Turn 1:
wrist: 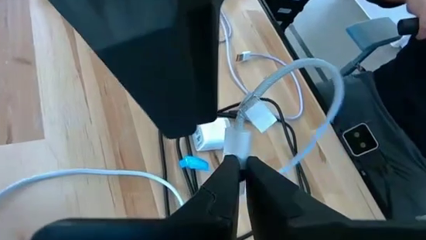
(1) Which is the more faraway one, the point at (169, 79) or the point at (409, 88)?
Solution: The point at (409, 88) is deeper.
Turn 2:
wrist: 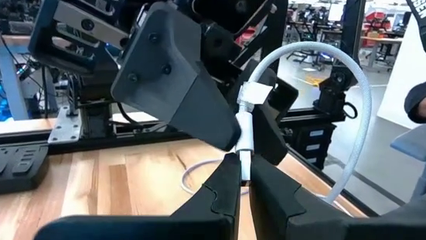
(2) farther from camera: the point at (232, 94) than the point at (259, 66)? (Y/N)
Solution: Y.
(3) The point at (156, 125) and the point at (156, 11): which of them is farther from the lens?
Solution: The point at (156, 125) is farther.
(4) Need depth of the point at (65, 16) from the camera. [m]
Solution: It's roughly 0.125 m from the lens.
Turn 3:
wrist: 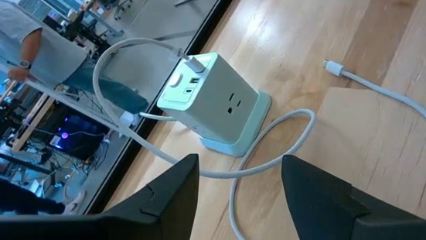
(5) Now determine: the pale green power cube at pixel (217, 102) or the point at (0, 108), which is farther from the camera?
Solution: The point at (0, 108) lies farther out.
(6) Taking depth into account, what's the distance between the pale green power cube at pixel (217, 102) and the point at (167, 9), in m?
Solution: About 4.037 m, straight-line.
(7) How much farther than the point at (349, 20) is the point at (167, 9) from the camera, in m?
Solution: 3.585 m behind.
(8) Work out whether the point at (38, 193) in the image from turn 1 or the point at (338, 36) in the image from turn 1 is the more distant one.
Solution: The point at (338, 36) in the image from turn 1, it's more distant.
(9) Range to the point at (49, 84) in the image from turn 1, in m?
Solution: 0.275 m from the camera.
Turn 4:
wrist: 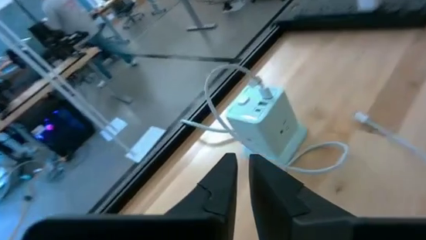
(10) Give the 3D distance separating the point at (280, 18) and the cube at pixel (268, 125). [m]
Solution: I get 0.371 m.
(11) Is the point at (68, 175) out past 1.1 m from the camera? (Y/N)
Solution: Y.
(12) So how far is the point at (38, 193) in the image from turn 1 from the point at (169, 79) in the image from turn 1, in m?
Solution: Somewhere around 0.216 m.
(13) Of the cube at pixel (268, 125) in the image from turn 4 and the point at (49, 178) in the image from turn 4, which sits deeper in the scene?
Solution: The more distant is the point at (49, 178) in the image from turn 4.
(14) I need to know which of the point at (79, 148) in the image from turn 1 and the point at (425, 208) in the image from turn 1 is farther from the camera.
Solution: The point at (425, 208) in the image from turn 1.
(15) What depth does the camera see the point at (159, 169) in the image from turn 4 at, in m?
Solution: It's roughly 0.471 m from the lens.
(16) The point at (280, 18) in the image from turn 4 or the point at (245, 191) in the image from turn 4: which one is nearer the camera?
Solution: I'd say the point at (245, 191) in the image from turn 4.
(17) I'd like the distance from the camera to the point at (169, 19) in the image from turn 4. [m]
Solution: Maybe 4.714 m.
